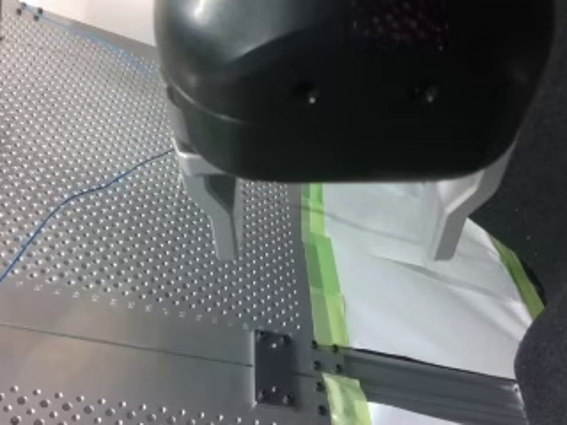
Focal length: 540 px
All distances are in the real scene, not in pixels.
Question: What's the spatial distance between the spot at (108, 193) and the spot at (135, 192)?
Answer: 0.04 metres

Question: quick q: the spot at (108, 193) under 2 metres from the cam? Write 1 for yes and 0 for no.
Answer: 1

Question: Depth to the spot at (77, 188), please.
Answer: 0.74 metres

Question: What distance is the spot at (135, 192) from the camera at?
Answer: 0.78 metres

